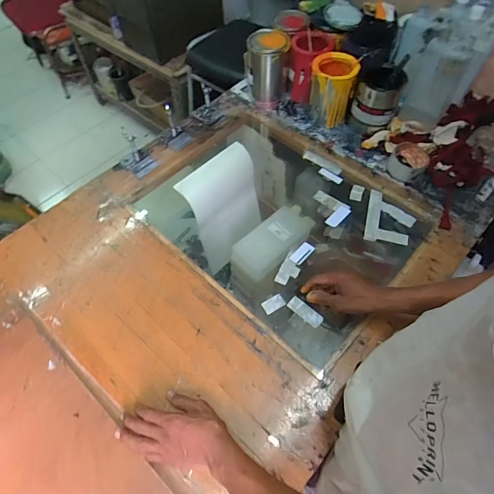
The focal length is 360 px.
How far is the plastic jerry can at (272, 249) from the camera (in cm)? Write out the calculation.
Opposite edges: (237, 267), (300, 209)
True span: about 20.6 cm
Span in pixels = sqrt((300 - 237)^2 + (267 - 209)^2) = 86 px
Depth = focal length * true span / span in pixels = 360 * 20.6 / 86 = 86.2 cm
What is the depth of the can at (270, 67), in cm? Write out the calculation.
Opposite edges: (270, 29), (259, 104)
True span: about 20.8 cm
Span in pixels = sqrt((270 - 259)^2 + (104 - 29)^2) = 76 px
Depth = focal length * true span / span in pixels = 360 * 20.8 / 76 = 98.5 cm
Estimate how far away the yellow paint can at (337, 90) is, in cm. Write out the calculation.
Opposite edges: (343, 52), (320, 124)
True span: about 19.2 cm
Span in pixels = sqrt((343 - 320)^2 + (124 - 52)^2) = 76 px
Depth = focal length * true span / span in pixels = 360 * 19.2 / 76 = 90.9 cm
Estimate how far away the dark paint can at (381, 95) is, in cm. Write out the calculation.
Opposite edges: (388, 65), (363, 134)
True span: about 17.9 cm
Span in pixels = sqrt((388 - 363)^2 + (134 - 65)^2) = 73 px
Depth = focal length * true span / span in pixels = 360 * 17.9 / 73 = 88.3 cm
